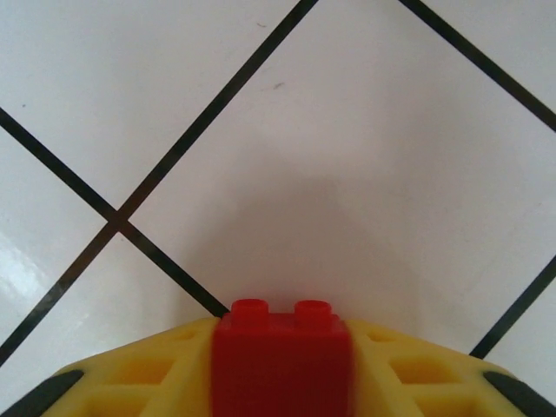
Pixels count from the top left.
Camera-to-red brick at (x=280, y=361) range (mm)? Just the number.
79
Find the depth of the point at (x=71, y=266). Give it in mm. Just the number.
96
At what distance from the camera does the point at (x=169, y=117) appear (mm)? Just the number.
96
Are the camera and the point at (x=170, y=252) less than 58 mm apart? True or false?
false
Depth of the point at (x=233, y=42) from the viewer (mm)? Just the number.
96
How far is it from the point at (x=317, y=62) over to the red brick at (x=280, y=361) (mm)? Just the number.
79
